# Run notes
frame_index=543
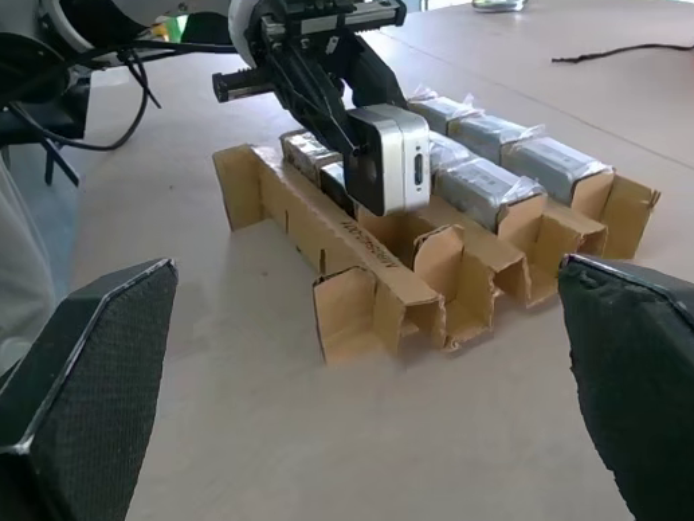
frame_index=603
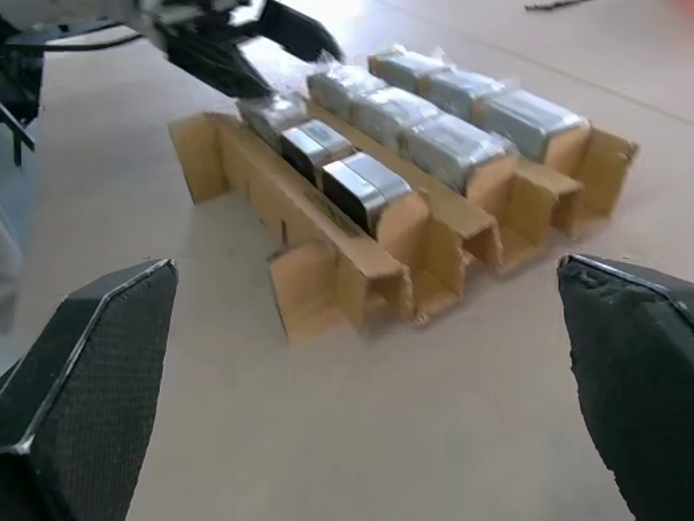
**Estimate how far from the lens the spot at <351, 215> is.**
0.228 m

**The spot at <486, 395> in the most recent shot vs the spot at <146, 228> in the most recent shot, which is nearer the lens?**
the spot at <486, 395> in the most recent shot

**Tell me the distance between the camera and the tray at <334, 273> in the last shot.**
0.213 m

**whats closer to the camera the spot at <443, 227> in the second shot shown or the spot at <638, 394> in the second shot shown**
the spot at <638, 394> in the second shot shown

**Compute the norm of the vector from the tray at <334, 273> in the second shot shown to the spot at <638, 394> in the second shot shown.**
0.143 m

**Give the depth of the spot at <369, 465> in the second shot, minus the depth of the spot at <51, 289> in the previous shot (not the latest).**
-0.709 m

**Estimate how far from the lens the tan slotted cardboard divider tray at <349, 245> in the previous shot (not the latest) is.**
0.247 m

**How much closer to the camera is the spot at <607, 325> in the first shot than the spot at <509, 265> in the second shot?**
0.148 m

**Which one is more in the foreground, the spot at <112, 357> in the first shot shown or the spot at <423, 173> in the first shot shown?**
the spot at <112, 357> in the first shot shown

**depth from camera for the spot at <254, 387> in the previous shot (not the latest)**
0.226 m

